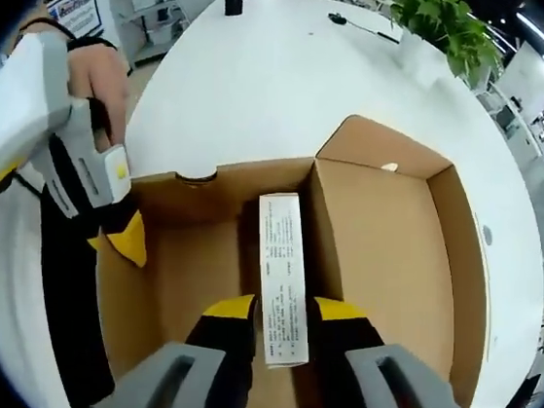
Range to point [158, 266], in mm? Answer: Roughly 179 millimetres from the viewpoint.
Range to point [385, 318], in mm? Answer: Roughly 101 millimetres from the viewpoint.
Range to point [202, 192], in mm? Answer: Roughly 142 millimetres from the viewpoint.
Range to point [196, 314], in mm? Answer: Roughly 167 millimetres from the viewpoint.
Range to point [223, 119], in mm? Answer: Roughly 264 millimetres from the viewpoint.
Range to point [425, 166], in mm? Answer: Roughly 151 millimetres from the viewpoint.
